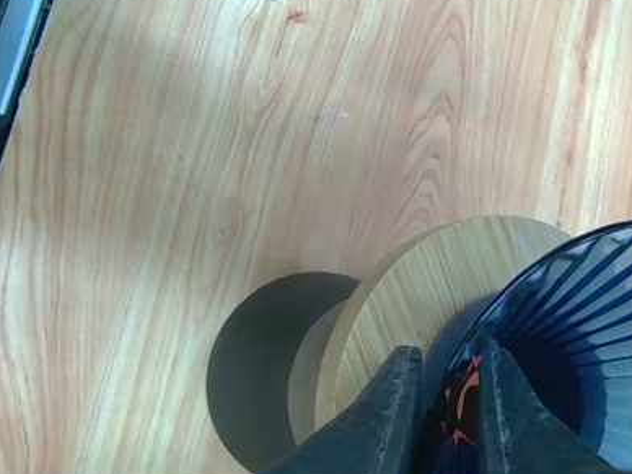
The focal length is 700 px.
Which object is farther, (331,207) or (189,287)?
(331,207)

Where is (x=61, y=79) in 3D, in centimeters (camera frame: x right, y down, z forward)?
(-9.1, -5.7, 28.2)

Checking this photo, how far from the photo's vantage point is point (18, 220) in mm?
272

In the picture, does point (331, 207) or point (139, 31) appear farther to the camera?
point (331, 207)

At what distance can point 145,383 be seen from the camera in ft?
0.919

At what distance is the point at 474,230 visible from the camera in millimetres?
175

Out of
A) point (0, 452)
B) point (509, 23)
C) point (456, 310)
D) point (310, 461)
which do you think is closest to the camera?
point (310, 461)

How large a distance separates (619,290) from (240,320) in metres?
0.172

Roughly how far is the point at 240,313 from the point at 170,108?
3.38 inches

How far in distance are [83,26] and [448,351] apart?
200 mm

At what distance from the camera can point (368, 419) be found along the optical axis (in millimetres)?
102

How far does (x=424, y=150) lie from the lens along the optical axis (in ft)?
1.100

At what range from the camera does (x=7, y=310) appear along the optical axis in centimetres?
26.7

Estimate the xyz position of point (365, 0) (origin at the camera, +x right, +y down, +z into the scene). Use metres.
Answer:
(0.024, -0.109, 0.333)

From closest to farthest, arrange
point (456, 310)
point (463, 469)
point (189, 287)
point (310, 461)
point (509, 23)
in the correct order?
1. point (310, 461)
2. point (463, 469)
3. point (456, 310)
4. point (189, 287)
5. point (509, 23)

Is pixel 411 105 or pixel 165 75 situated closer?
pixel 165 75

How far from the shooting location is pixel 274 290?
30.0 centimetres

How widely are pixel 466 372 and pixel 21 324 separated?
0.187 m

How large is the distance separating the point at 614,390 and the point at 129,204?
0.639 ft

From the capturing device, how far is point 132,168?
288 mm

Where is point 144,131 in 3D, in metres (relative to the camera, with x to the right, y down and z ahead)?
(-0.064, -0.040, 0.291)

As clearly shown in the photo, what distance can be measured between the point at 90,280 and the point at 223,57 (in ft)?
0.345

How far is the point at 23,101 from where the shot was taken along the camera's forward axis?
27.7 cm
